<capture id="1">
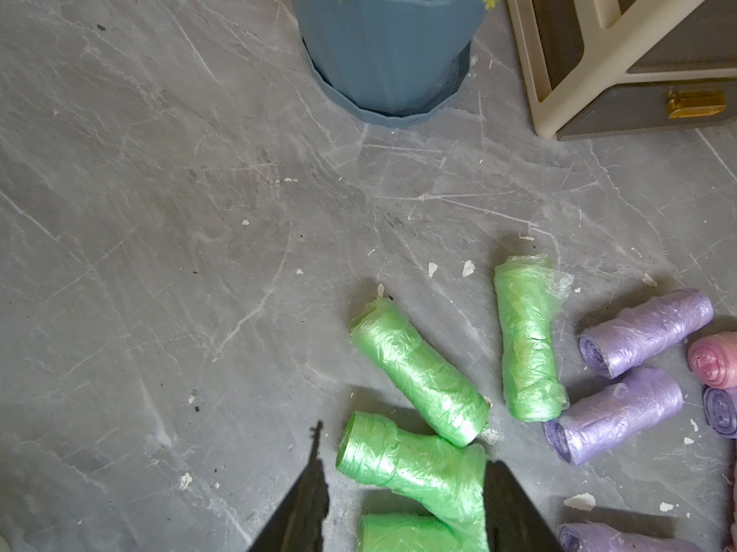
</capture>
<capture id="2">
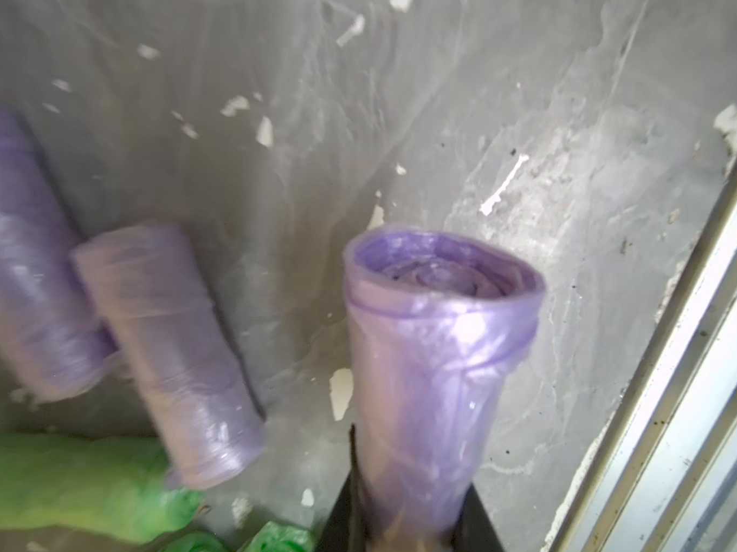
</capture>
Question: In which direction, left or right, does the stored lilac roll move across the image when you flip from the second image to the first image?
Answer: right

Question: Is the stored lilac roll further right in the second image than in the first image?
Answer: no

